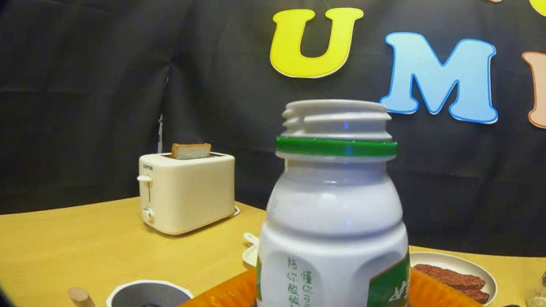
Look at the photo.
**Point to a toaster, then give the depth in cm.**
(187, 191), 52.0 cm

